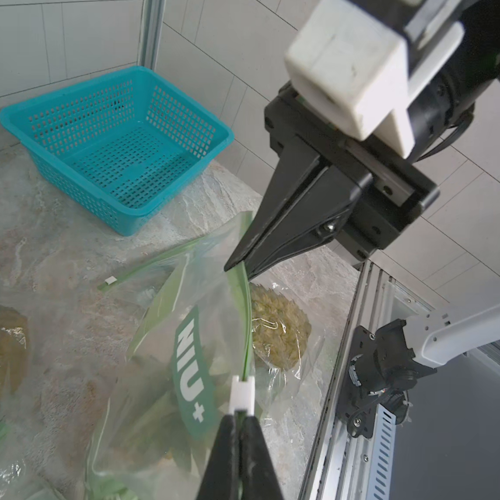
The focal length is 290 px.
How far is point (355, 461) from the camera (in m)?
0.46
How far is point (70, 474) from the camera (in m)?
0.33
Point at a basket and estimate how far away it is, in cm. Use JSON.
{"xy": [120, 138], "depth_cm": 63.8}
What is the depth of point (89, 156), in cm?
58.0
